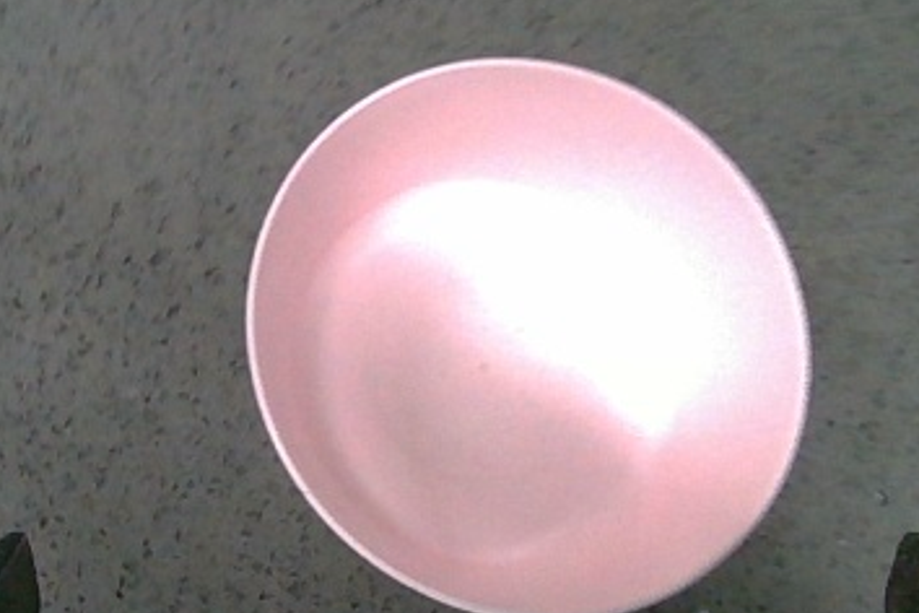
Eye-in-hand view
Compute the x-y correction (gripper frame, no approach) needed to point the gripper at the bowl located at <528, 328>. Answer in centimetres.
3.4 cm to the right; 6.0 cm down

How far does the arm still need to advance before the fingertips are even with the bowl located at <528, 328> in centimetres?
14.9 cm

